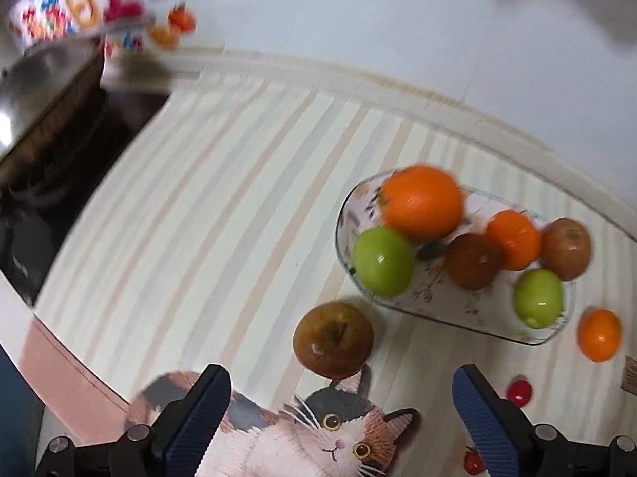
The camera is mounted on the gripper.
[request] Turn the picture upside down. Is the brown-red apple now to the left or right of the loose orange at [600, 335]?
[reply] right
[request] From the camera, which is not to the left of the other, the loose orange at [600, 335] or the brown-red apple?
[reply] the loose orange
